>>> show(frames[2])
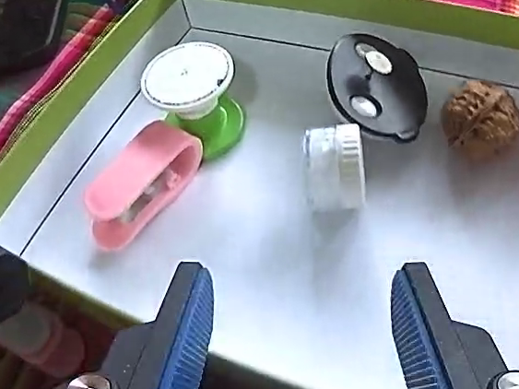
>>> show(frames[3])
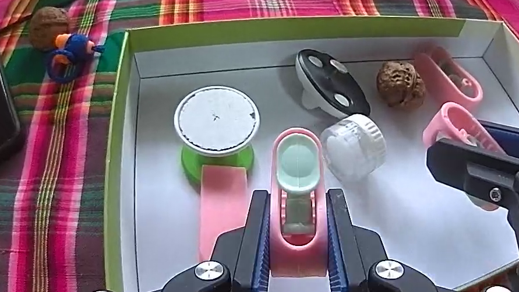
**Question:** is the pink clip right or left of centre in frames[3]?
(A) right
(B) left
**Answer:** (A)

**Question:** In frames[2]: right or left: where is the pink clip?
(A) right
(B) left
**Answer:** (B)

